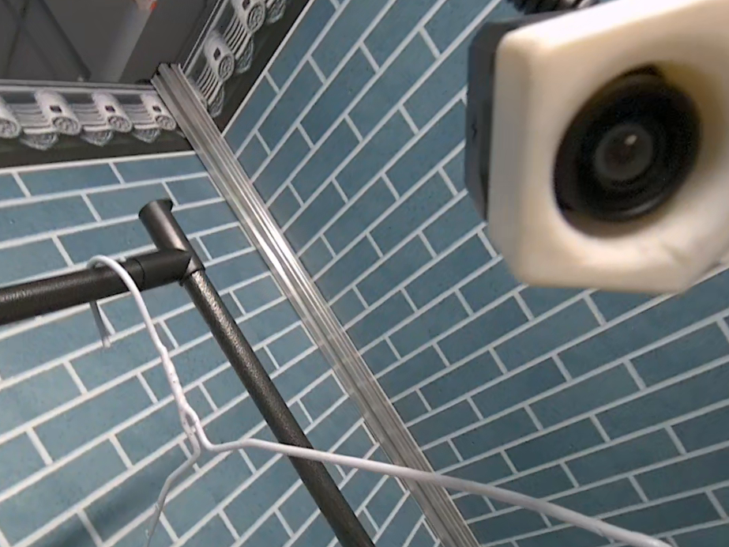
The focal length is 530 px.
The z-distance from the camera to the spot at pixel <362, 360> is 75.9cm.
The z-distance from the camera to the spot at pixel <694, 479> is 59.8cm.
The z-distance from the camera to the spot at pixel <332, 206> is 74.1cm.
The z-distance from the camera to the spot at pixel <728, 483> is 58.3cm.
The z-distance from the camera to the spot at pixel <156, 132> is 76.1cm.
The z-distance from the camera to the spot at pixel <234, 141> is 79.4cm.
